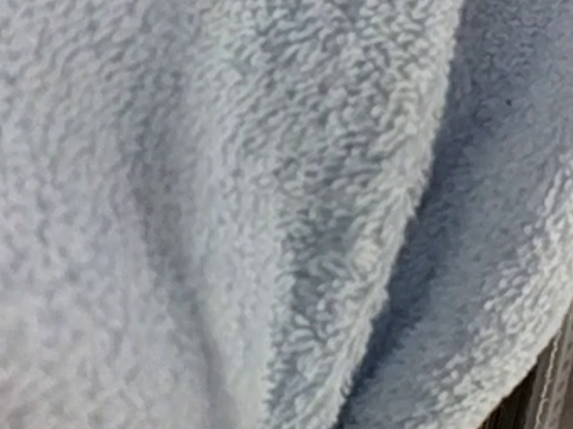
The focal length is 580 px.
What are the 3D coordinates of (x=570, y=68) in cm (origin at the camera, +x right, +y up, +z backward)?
(4.1, 2.1, -7.6)

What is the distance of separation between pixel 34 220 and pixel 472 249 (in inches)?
2.21

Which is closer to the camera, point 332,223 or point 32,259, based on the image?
point 32,259

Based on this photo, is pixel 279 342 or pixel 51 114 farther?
pixel 279 342

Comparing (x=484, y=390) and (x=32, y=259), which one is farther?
(x=484, y=390)

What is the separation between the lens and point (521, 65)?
0.079 metres

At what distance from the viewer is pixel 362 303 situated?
75 millimetres

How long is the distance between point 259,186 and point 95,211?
0.022m

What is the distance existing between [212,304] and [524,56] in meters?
0.057

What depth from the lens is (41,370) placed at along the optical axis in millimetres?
47

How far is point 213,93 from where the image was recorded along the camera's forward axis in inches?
2.55

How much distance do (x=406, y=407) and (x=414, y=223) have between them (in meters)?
0.027

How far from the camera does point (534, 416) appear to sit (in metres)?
0.237

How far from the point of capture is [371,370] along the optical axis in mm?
79

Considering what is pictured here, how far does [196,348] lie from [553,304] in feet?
0.161

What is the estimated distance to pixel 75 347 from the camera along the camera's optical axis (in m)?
0.050

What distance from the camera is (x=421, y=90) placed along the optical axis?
72mm

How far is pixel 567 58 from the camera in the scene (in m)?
0.076

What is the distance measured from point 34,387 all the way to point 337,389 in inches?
1.63

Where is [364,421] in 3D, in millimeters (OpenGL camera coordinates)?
(10, -29, -77)

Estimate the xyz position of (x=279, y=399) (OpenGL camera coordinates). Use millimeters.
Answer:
(-1, -24, -73)
